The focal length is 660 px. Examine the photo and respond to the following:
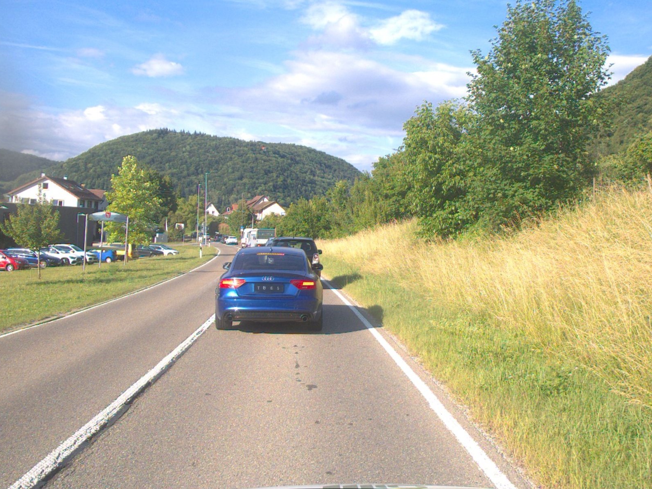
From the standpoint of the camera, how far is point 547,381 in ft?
20.9

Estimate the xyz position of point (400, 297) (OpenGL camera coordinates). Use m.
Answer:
(1.73, -1.18, -15.30)

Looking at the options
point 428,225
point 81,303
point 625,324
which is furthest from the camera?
point 428,225

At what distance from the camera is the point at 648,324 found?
25.0 ft

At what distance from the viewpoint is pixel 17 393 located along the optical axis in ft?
21.5

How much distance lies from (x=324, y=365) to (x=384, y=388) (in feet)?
4.71

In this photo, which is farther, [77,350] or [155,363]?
[77,350]

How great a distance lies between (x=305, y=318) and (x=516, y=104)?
12015 millimetres

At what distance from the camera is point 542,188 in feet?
67.9

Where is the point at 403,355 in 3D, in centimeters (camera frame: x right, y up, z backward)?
(107, -146, -904)

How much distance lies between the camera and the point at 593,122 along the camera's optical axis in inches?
801

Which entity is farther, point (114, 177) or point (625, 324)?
point (114, 177)

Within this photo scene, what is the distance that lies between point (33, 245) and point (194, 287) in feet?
50.9

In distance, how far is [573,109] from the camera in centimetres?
2071

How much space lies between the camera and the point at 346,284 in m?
22.1

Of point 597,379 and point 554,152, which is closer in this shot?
point 597,379

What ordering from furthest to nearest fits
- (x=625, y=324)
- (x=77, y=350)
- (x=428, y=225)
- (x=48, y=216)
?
(x=48, y=216), (x=428, y=225), (x=77, y=350), (x=625, y=324)

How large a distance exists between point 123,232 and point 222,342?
45.6m

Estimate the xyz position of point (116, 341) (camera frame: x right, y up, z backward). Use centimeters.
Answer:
(-310, -138, -985)

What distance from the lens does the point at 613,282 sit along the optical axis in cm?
910

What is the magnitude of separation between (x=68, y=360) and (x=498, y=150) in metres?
15.3

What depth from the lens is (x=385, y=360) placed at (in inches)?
339

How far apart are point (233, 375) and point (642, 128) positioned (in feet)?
141
